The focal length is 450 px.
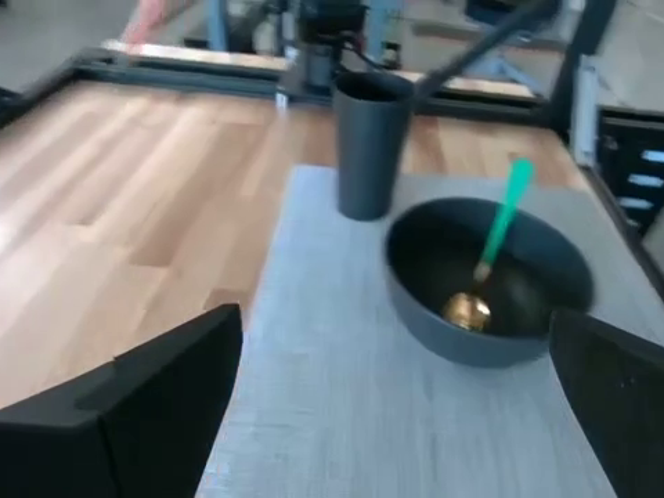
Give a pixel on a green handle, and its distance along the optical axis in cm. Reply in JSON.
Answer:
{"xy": [504, 215], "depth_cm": 34.9}

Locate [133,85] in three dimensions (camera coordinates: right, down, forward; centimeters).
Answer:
(-30.0, -24.9, 70.2)

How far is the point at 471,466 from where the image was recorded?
0.276 m

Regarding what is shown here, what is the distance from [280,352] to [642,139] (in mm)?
658

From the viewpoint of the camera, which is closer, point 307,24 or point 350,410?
point 350,410

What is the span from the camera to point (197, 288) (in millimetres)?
385

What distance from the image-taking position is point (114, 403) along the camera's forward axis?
0.063m

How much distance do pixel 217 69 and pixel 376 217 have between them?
43.1 cm

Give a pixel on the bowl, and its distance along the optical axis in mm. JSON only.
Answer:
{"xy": [490, 287], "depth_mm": 366}

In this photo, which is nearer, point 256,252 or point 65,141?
point 256,252

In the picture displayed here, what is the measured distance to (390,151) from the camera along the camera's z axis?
41.0 centimetres

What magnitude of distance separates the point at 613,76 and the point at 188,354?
12.283ft

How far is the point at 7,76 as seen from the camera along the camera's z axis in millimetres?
2724

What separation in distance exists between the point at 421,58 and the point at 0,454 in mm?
3401

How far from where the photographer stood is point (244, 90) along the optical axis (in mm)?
694

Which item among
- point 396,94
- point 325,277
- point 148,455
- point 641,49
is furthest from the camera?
point 641,49

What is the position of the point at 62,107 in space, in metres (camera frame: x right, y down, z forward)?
(-0.361, -0.191, 0.628)

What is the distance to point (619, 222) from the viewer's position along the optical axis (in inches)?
19.30

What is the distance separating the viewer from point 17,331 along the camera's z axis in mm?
345
